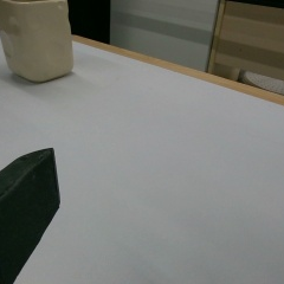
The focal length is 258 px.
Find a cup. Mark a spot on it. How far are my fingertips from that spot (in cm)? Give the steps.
Where the fingertips would meet: pixel (173, 156), depth ≈ 11.2 cm
Cup: pixel (36, 38), depth ≈ 34.0 cm
Forward = object depth - fingertip depth = 34.0 - 11.2 = 22.8 cm
Right of the fingertips ≈ -16.5 cm
Down from the fingertips ≈ -14.3 cm
Distance = √(forward² + right² + down²) = √(22.8² + (-16.5)² + (-14.3)²) = 31.6 cm
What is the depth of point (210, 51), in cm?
146.5
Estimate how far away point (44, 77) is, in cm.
37.5
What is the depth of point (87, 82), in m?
0.395
